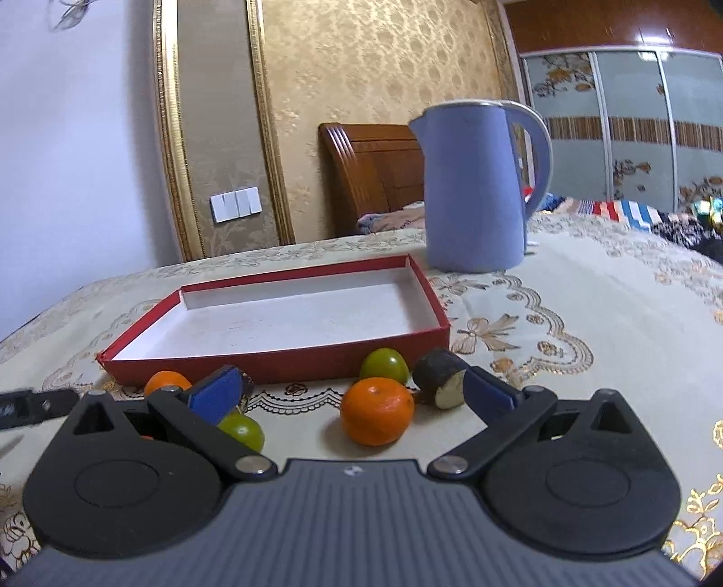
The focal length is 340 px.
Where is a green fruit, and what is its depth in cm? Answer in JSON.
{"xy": [383, 365], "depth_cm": 22.1}
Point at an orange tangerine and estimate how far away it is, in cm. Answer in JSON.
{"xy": [377, 417], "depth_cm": 17.8}
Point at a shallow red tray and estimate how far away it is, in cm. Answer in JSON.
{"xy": [281, 361], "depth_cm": 24.6}
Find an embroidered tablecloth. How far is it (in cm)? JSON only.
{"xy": [587, 289], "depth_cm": 32.7}
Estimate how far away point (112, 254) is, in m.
0.89
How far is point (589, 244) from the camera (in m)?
0.47
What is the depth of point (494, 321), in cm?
30.1
